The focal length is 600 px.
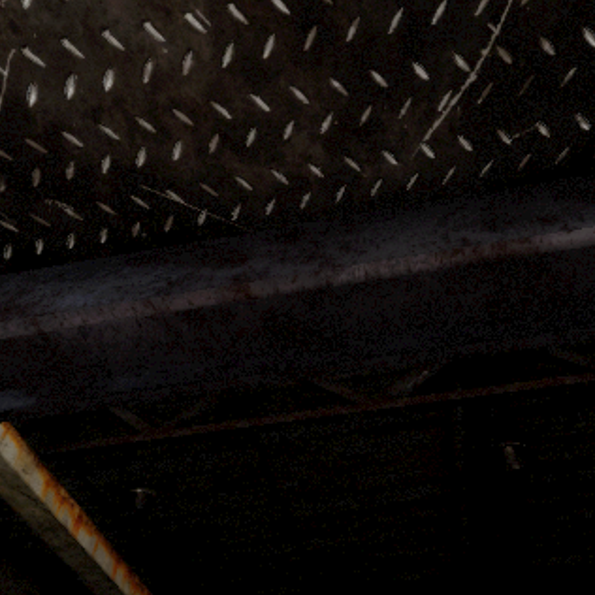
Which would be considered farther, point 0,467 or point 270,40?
point 0,467

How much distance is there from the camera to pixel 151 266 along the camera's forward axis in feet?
3.85

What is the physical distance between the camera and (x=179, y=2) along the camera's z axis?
3.28 feet

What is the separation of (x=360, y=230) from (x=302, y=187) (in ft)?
0.43

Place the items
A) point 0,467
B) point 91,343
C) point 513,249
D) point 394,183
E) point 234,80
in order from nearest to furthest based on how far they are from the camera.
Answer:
point 513,249
point 234,80
point 394,183
point 91,343
point 0,467

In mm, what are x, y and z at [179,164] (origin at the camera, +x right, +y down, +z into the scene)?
(-199, -218, 1134)

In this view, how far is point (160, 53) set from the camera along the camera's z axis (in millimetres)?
1039

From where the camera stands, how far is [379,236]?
1079 millimetres

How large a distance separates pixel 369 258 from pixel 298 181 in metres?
0.21

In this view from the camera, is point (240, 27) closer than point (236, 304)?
Yes

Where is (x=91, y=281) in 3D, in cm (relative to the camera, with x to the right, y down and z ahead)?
(-38, -2, 118)

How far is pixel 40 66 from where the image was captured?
1.06 m

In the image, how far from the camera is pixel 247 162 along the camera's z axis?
3.69ft

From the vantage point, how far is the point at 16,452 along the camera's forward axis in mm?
7697

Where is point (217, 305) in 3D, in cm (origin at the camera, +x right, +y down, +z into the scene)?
(-15, 2, 117)

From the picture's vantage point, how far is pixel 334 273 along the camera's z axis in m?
1.03

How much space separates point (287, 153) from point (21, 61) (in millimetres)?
424

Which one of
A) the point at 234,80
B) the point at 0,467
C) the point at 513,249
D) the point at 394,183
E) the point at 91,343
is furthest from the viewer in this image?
the point at 0,467

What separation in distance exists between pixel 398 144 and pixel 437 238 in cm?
18

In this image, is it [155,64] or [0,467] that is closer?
[155,64]

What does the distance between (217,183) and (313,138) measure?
0.19 meters

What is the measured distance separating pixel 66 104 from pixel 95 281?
291 millimetres

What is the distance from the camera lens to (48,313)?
1.12 meters
